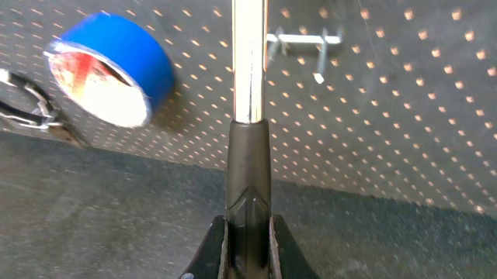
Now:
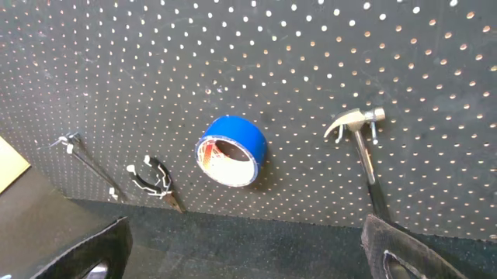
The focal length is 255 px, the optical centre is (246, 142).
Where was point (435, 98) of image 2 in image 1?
[428, 15]
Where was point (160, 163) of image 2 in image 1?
[31, 82]
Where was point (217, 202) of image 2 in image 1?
[125, 140]
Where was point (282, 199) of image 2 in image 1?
[202, 143]
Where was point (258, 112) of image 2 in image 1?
[151, 12]
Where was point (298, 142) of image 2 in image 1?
[217, 70]
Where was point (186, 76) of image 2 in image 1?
out of view
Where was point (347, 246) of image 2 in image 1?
[274, 202]
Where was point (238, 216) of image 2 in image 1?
[154, 158]
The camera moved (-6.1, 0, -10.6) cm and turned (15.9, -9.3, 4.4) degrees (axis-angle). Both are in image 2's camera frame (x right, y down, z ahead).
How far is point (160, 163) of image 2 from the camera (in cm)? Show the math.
In image 1: (31, 82)
Lens distortion: small
Without the rotation = (31, 82) rotated by (-15.9, 9.3, -4.4) degrees = (96, 170)
Disparity in x = 96 - 160 = -64 px
Pixels from centre = 96 - 246 = -150 px
Depth = (focal length * move right - pixels from centre * move ahead) / disparity = (255 * (-6.1) - (-150) * (-10.6)) / (-64) = (-1555.5 - 1590) / (-64) = -3145.5 / (-64) = 49.1 cm
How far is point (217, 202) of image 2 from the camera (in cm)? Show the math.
In image 1: (125, 140)
Lens distortion: small
Without the rotation = (125, 140) rotated by (-15.9, 9.3, -4.4) degrees = (172, 218)
Disparity in x = 172 - 217 = -45 px
Pixels from centre = 172 - 246 = -74 px
Depth = (focal length * move right - pixels from centre * move ahead) / disparity = (255 * (-6.1) - (-74) * (-10.6)) / (-45) = (-1555.5 - 784.4) / (-45) = -2339.9 / (-45) = 52.0 cm
